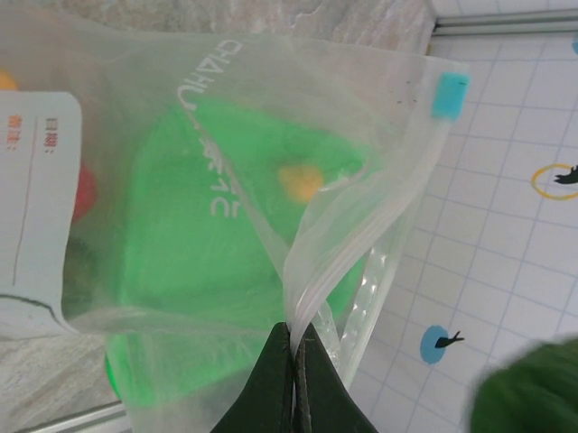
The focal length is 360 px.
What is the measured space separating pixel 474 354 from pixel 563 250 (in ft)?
0.831

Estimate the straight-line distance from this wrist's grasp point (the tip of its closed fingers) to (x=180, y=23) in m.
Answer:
0.330

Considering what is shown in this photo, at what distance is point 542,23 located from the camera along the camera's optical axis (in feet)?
2.182

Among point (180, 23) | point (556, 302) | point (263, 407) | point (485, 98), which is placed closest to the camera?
point (263, 407)

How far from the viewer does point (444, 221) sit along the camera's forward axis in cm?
74.9

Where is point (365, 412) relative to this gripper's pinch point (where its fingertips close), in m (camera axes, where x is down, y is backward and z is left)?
(0.415, -0.713, -0.177)

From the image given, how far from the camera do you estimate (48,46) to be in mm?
255

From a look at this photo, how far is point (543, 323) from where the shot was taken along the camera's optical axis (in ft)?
2.079

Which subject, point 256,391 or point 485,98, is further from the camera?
point 485,98

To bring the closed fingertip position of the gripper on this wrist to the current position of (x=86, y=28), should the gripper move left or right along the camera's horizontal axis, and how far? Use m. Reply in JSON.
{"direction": "left", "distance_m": 0.157}

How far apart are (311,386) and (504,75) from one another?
0.850 m

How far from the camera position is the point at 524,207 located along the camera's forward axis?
26.41 inches

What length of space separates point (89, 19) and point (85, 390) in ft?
1.133

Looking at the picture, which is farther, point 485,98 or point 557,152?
point 485,98

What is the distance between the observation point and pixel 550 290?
0.633 metres

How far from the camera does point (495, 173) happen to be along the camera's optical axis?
70.5cm

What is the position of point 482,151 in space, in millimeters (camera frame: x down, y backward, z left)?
(-138, -723, -401)

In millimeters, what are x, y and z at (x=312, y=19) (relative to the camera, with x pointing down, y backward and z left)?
(-258, -455, -32)

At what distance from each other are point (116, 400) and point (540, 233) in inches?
28.83

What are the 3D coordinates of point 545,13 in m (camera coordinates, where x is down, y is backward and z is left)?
(-0.385, -0.661, -0.485)

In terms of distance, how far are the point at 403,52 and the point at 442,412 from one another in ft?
2.352

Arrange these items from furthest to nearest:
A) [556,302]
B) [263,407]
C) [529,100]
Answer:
[529,100] → [556,302] → [263,407]

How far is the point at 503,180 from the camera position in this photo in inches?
27.38

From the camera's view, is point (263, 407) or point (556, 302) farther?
point (556, 302)

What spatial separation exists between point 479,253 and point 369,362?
34.3 centimetres

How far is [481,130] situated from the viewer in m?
0.728

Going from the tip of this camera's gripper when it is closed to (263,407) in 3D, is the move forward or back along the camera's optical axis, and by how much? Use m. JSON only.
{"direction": "back", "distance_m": 0.039}
